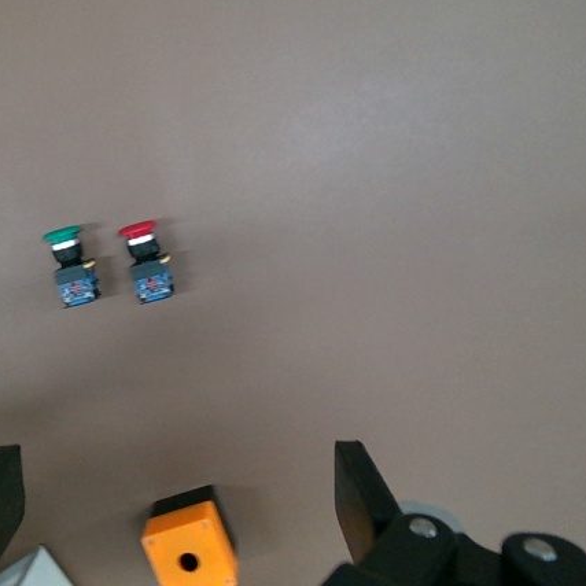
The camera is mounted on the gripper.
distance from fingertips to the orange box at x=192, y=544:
42.3 cm
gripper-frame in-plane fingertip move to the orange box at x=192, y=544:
0.8 cm to the left, 26.3 cm down
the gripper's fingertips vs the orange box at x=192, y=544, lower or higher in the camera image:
higher
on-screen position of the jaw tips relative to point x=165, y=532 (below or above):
above
